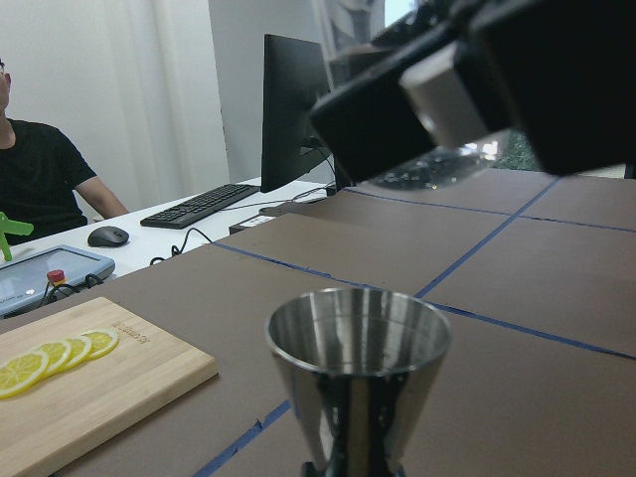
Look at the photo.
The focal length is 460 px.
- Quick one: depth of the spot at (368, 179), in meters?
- 0.111 meters
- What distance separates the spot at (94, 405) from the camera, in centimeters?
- 39.1 centimeters
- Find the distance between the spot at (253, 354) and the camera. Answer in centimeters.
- 48.1 centimeters
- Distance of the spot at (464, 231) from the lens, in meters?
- 0.802 meters
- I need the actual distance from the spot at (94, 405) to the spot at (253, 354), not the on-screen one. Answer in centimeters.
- 15.3 centimeters
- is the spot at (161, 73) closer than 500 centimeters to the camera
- yes
